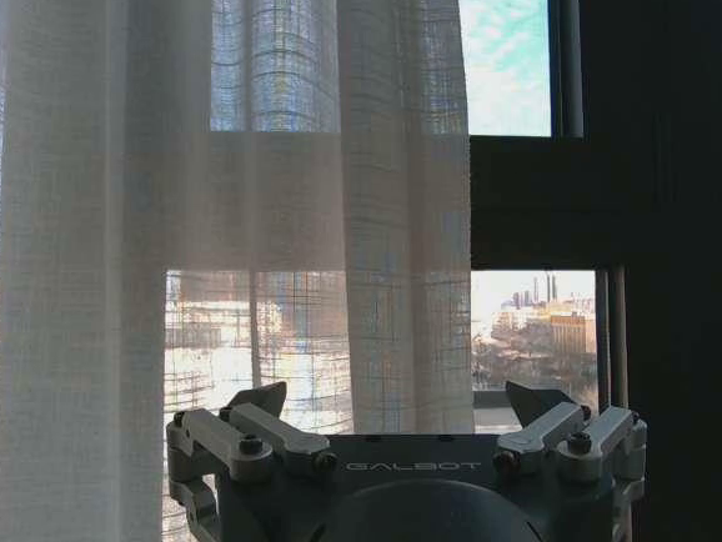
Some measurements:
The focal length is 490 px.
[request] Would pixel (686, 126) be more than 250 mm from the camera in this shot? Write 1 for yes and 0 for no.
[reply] 1
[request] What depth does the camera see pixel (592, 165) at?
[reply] The depth is 478 mm.
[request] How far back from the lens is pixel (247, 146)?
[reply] Estimated at 393 mm.
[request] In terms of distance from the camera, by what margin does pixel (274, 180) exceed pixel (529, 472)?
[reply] Around 264 mm, I think.
